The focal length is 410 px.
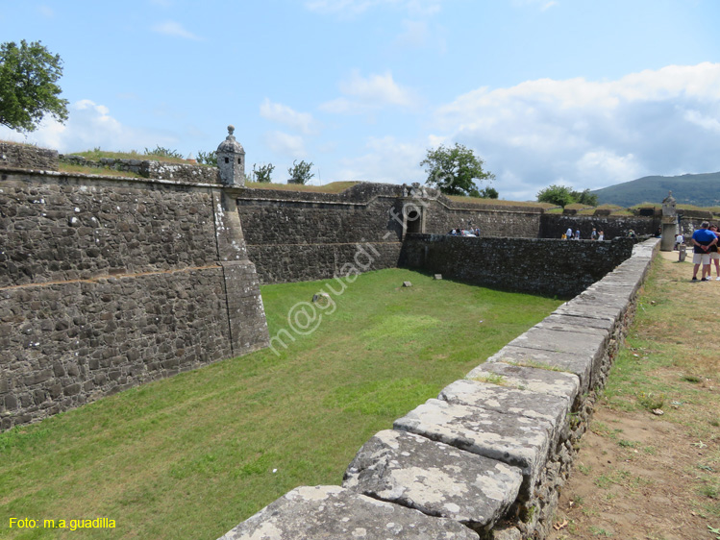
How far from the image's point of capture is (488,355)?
9543mm

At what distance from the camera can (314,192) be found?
1882 cm

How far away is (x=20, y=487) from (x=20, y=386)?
219 centimetres

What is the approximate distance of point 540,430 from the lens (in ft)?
6.70

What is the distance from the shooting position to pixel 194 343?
9974 mm

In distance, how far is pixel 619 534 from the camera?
81.6 inches

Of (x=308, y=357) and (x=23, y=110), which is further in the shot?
(x=23, y=110)

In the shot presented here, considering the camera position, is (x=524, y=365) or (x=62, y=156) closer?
(x=524, y=365)

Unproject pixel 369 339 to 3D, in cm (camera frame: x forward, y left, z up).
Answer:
(1161, -27, -197)

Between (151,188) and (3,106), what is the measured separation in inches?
862

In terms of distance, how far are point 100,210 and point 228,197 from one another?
331 cm

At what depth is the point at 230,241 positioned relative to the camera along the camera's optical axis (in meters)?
11.3

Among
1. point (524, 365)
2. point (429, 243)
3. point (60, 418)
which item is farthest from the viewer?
point (429, 243)

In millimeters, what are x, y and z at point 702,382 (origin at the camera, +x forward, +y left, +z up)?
(3746, -3129, -1033)

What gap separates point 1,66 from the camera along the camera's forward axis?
2326cm

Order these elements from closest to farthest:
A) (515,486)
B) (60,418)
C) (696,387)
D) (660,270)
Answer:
1. (515,486)
2. (696,387)
3. (60,418)
4. (660,270)

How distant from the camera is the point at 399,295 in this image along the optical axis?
55.8ft

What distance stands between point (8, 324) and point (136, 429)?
285 centimetres

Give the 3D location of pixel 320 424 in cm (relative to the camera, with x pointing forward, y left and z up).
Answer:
(685, 66, -258)

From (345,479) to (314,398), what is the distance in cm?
645

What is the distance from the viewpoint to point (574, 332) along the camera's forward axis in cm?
375

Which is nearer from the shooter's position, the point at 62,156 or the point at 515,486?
the point at 515,486

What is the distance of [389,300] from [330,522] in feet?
48.7
